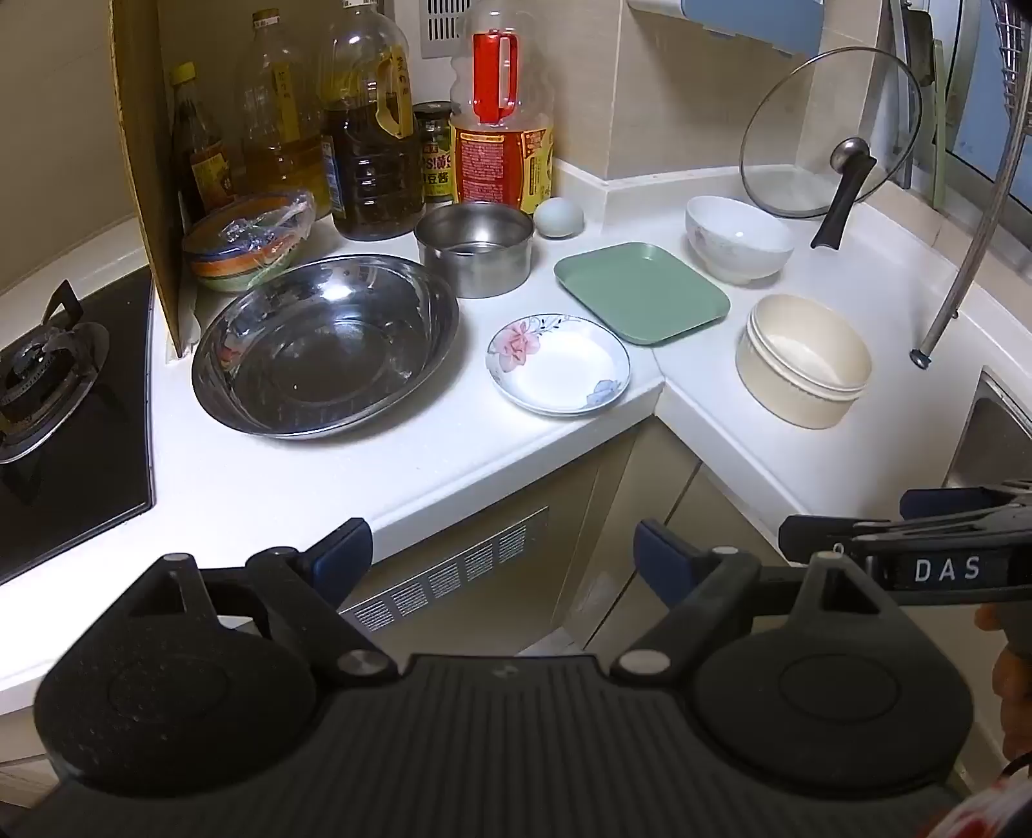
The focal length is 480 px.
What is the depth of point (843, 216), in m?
0.509
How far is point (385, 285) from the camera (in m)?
0.401
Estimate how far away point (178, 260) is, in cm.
43.9
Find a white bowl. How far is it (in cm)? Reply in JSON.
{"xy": [743, 245], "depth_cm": 39.7}
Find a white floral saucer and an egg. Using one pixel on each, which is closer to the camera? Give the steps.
White floral saucer: at (556, 365), depth ≈ 36.6 cm
Egg: at (556, 219), depth ≈ 48.9 cm
Comparison: 36.6 < 48.9
Answer: white floral saucer
